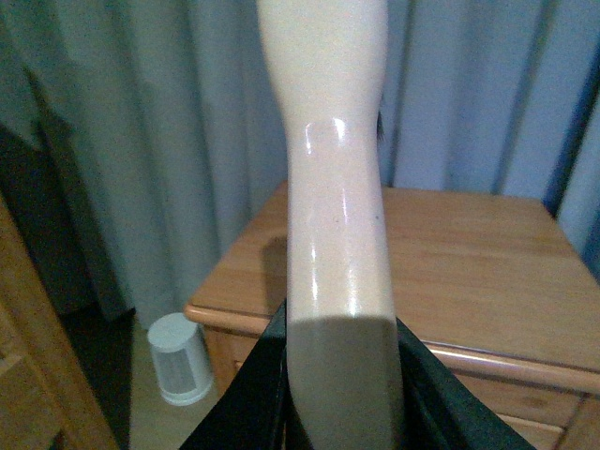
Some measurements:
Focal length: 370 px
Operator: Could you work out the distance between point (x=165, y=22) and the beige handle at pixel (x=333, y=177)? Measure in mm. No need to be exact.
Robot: 725
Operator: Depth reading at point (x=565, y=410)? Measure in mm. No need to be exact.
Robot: 390
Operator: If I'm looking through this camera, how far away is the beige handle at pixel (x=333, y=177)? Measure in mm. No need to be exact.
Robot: 85
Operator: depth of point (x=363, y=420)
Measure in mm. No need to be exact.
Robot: 68
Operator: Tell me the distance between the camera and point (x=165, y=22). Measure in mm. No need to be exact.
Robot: 663
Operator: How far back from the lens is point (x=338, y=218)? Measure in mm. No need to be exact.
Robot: 81
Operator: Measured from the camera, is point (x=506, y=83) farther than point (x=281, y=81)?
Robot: yes
